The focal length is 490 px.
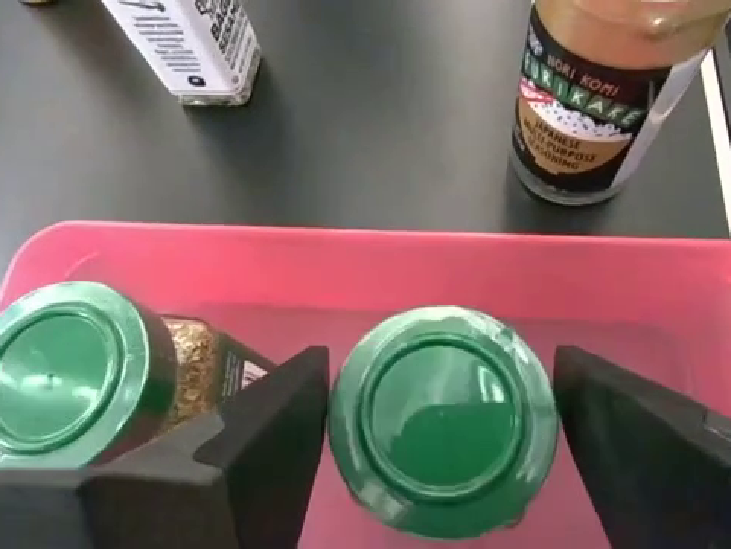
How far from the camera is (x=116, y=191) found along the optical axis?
0.270m

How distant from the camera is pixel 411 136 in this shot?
25.5 centimetres

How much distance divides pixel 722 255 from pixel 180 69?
0.811ft

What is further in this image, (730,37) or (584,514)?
(730,37)

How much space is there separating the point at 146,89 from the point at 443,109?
0.564 feet

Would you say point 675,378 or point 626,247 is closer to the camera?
point 626,247

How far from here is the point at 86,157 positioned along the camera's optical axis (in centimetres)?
28.1

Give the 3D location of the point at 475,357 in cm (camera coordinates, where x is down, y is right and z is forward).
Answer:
(1.5, 2.0, 8.8)

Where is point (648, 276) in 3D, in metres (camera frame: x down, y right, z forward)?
(0.001, 0.097, 0.162)

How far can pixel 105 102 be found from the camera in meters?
0.293

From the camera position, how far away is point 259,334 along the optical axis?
8.81 inches

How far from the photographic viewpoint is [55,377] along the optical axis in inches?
4.43

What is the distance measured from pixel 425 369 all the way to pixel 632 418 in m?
0.035

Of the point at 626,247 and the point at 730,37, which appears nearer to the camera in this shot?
the point at 626,247

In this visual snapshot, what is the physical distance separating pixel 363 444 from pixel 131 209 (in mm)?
223

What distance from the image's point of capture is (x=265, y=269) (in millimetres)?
192

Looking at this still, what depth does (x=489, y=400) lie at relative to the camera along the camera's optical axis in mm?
85
